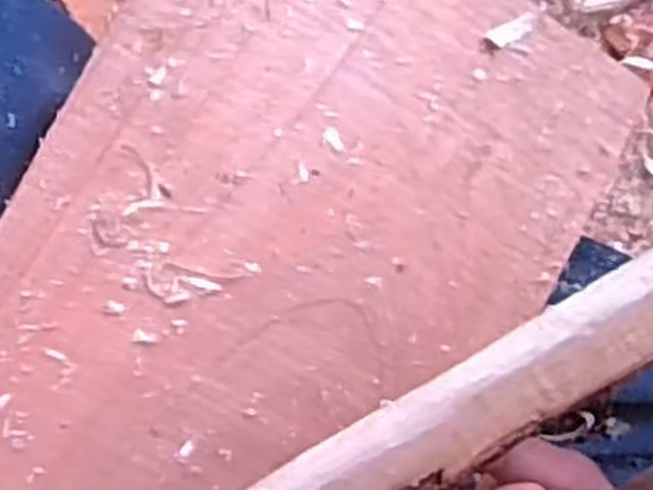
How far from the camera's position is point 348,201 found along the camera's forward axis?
1.294ft

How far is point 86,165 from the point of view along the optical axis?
36.6 cm

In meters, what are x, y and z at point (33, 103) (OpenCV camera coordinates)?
(-0.111, -0.053, 0.384)

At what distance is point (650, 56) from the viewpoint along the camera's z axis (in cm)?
58.3

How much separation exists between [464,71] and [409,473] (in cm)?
20.1

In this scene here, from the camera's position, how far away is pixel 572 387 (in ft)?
0.828

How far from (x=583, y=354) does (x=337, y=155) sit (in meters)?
0.167

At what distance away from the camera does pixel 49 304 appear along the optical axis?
0.360 metres

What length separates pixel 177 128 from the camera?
1.235 ft

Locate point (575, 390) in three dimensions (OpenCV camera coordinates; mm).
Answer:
(61, 36, 253)

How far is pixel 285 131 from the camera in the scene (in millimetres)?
389

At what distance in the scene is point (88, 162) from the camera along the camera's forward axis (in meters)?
0.367

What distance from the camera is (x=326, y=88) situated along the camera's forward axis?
39.4 cm

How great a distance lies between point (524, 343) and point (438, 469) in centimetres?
3.8

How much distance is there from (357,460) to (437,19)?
216 mm

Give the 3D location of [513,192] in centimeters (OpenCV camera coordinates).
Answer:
(7.4, -2.0, 41.5)

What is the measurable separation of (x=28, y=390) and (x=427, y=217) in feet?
0.541

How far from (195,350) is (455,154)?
127 millimetres
